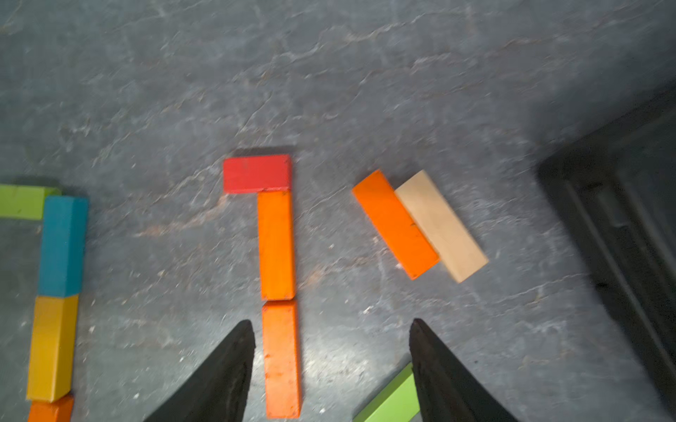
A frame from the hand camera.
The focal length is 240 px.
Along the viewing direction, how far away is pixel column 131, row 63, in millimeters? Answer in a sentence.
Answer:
In camera coordinates, pixel column 131, row 63 has a depth of 248 millimeters.
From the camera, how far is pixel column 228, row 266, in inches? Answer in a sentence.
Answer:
From the lens, pixel column 228, row 266 is about 9.1 inches away.
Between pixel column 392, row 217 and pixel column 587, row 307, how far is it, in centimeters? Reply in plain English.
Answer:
Straight-line distance, pixel column 587, row 307 to pixel column 392, row 217: 18.2 centimeters.
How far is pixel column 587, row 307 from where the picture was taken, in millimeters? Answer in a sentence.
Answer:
In this image, the depth of pixel column 587, row 307 is roughly 203 millimeters.
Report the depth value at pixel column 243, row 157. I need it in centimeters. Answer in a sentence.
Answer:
From where the picture was taken, pixel column 243, row 157 is about 23.3 centimeters away.
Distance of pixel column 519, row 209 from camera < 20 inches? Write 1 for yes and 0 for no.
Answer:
1
